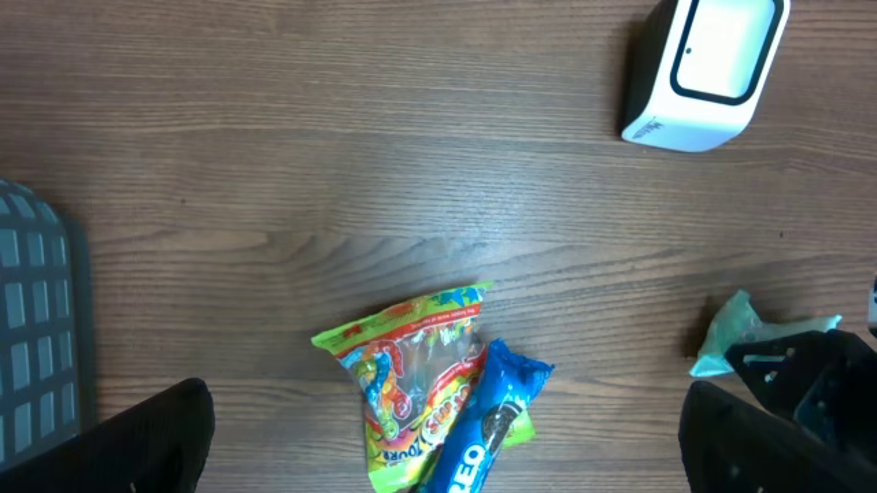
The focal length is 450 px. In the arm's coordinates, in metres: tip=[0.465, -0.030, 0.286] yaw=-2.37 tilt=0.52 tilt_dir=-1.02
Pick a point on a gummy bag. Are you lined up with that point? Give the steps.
Gummy bag: at (737, 326)
Where the gripper would land: (398, 306)
Gap right in the image ≈ 0.290 m
Gap up in the image ≈ -0.017 m
Image right, in the arm's axes = (cos(yaw), sin(yaw)) = (cos(-2.37), sin(-2.37)) = (-0.717, -0.697)
Image up, in the arm's axes = (-sin(yaw), cos(yaw)) = (0.697, -0.717)
Move = gap right × image right + gap up × image up = 0.290 × (-0.717, -0.697) + (-0.017) × (0.697, -0.717) = (-0.220, -0.190) m
Goal = tip + move = (0.465, -0.030) + (-0.220, -0.190) = (0.245, -0.220) m
Length of the move = √((-0.220)² + (-0.190)²) = 0.291 m
Lined up (within 0.02 m)? 0.291 ≥ 0.02, so no
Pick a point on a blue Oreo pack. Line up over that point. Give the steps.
Blue Oreo pack: at (515, 374)
Where the gripper would land: (398, 306)
Gap right in the image ≈ 0.091 m
Gap up in the image ≈ -0.052 m
Image right, in the arm's axes = (cos(yaw), sin(yaw)) = (cos(-2.37), sin(-2.37)) = (-0.717, -0.697)
Image up, in the arm's axes = (-sin(yaw), cos(yaw)) = (0.697, -0.717)
Move = gap right × image right + gap up × image up = 0.091 × (-0.717, -0.697) + (-0.052) × (0.697, -0.717) = (-0.101, -0.026) m
Goal = tip + move = (0.465, -0.030) + (-0.101, -0.026) = (0.364, -0.056) m
Length of the move = √((-0.101)² + (-0.026)²) = 0.104 m
Already lined up (within 0.02 m)? 0.104 ≥ 0.02, so no
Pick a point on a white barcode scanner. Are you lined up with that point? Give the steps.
White barcode scanner: at (705, 48)
Where the gripper would land: (398, 306)
Gap right in the image ≈ 0.230 m
Gap up in the image ≈ 0.202 m
Image right, in the arm's axes = (cos(yaw), sin(yaw)) = (cos(-2.37), sin(-2.37)) = (-0.717, -0.697)
Image up, in the arm's axes = (-sin(yaw), cos(yaw)) = (0.697, -0.717)
Move = gap right × image right + gap up × image up = 0.230 × (-0.717, -0.697) + 0.202 × (0.697, -0.717) = (-0.024, -0.305) m
Goal = tip + move = (0.465, -0.030) + (-0.024, -0.305) = (0.441, -0.335) m
Length of the move = √((-0.024)² + (-0.305)²) = 0.306 m
Lined up (within 0.02 m)? 0.306 ≥ 0.02, so no
